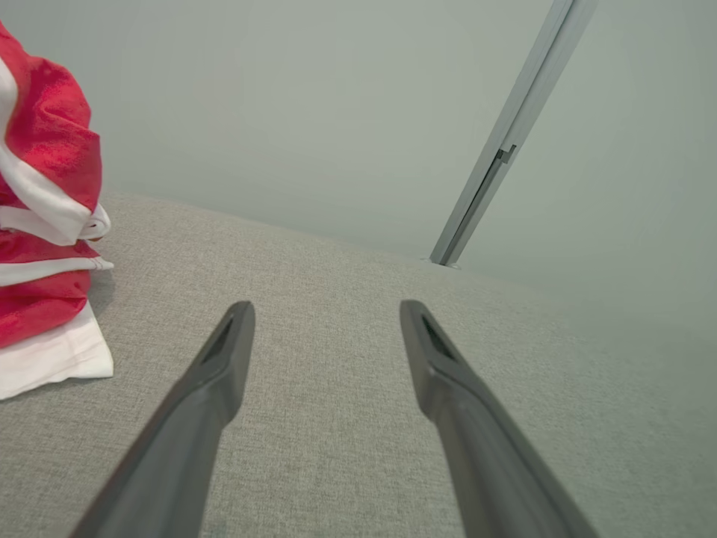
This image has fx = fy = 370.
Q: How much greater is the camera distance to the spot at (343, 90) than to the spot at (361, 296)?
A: 10.8 inches
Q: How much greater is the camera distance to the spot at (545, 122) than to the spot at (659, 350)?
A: 8.3 inches
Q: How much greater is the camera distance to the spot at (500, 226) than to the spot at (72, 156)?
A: 24.3 inches
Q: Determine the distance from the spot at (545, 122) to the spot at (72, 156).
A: 28.8 inches
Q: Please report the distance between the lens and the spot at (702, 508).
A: 10.2 inches
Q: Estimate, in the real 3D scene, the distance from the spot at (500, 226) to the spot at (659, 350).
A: 15.0 inches
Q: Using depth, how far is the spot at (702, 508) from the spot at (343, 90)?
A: 25.9 inches
